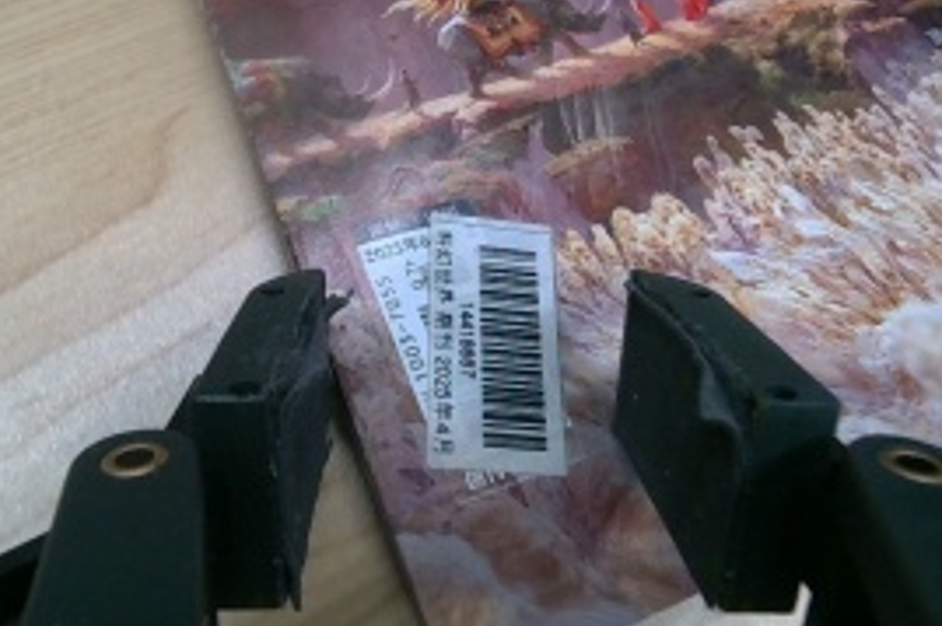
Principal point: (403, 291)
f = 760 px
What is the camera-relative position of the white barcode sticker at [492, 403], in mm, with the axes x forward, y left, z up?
(95, -11, -14)
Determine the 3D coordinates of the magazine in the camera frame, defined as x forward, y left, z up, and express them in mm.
(128, -33, 37)
